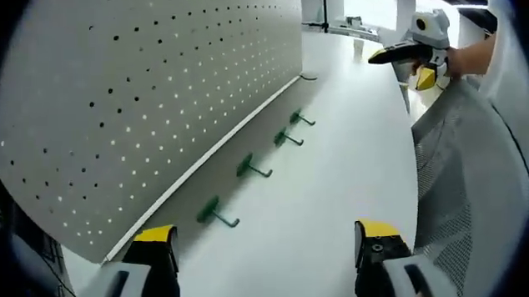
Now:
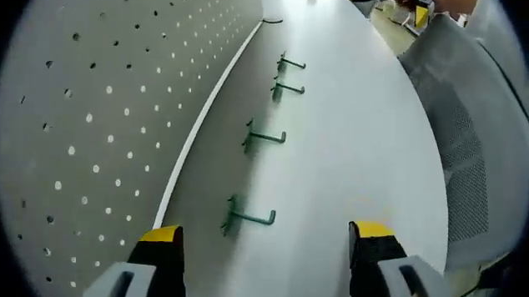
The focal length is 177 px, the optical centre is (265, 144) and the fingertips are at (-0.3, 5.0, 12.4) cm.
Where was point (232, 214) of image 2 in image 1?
[211, 210]
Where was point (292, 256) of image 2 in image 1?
[242, 254]
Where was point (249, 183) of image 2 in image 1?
[232, 195]
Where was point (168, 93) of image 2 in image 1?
[185, 128]
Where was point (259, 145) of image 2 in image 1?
[249, 174]
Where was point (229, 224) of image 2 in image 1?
[205, 216]
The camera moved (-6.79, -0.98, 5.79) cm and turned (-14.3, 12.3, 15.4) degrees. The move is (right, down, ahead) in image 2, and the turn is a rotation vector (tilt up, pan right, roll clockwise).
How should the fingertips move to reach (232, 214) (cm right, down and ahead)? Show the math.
Match in image 1: (211, 210)
Lens distortion: small
Corrected for the turn = (211, 210) rotated by (14.3, -12.3, -15.4) degrees = (186, 184)
Shift in x = 186 - 232 = -46 px
Pixels from centre = 186 - 265 = -79 px
Depth = (focal length · move right - pixels from centre · move ahead) / shift = (177 · (-6.79) - (-79) · 5.79) / (-46) = (-1201.83 - (-457.41)) / (-46) = -744.42 / (-46) = 16.2 cm
Right of the camera ≈ -3.2 cm
Down from the camera ≈ 6.9 cm
From the fingertips = (right, down, depth) - fingertips = (-3.2, 6.9, 16.2) - (-0.3, 5.0, 12.4) = (-2.9, 1.9, 3.8) cm
Between the fingers? no
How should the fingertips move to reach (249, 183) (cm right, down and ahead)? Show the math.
Match in image 1: (232, 195)
Lens distortion: small
Corrected for the turn = (232, 195) rotated by (14.3, -12.3, -15.4) degrees = (203, 163)
Shift in x = 203 - 249 = -46 px
Pixels from centre = 203 - 265 = -62 px
Depth = (focal length · move right - pixels from centre · move ahead) / shift = (177 · (-6.79) - (-62) · 5.79) / (-46) = (-1201.83 - (-358.98)) / (-46) = -842.85 / (-46) = 18.3 cm
Right of the camera = (x - centre x) · depth / focal length = (249 - 265) · 18.3 / 177 = -1.7 cm
Down from the camera = (y - centre y) · depth / focal length = (183 - 144) · 18.3 / 177 = 4.0 cm
From the fingertips = (right, down, depth) - fingertips = (-1.7, 4.0, 18.3) - (-0.3, 5.0, 12.4) = (-1.4, -1.0, 5.9) cm
Between the fingers? no
